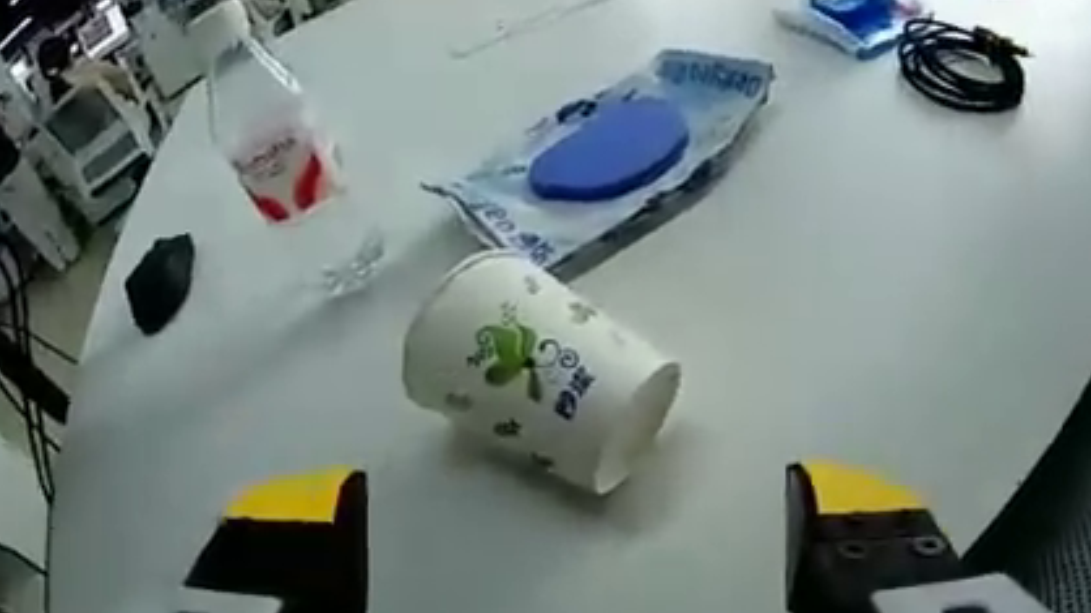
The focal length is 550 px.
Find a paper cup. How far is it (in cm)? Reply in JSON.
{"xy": [518, 358], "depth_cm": 17.4}
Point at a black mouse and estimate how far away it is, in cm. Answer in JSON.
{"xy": [157, 285], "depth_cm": 32.7}
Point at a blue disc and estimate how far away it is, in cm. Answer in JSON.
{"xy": [632, 142], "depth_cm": 32.8}
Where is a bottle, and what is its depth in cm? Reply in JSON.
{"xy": [262, 123], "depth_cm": 22.9}
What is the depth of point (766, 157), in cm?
31.0
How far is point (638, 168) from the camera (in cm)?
30.8
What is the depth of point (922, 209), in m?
0.249
